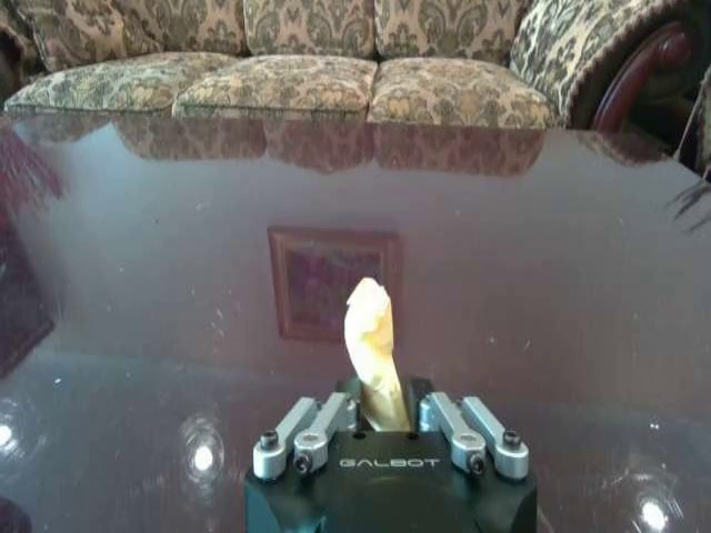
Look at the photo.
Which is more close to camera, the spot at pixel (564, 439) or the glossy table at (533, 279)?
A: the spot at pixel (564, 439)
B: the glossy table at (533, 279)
A: the spot at pixel (564, 439)
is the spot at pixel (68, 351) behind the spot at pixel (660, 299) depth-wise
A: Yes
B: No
B: No
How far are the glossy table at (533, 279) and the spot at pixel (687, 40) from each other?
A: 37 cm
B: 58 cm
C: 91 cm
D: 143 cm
C: 91 cm
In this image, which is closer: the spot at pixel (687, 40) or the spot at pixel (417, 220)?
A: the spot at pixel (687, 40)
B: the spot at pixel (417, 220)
B: the spot at pixel (417, 220)
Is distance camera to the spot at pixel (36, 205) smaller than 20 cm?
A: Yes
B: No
B: No
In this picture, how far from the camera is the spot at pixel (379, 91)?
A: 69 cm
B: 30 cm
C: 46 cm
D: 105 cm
D: 105 cm
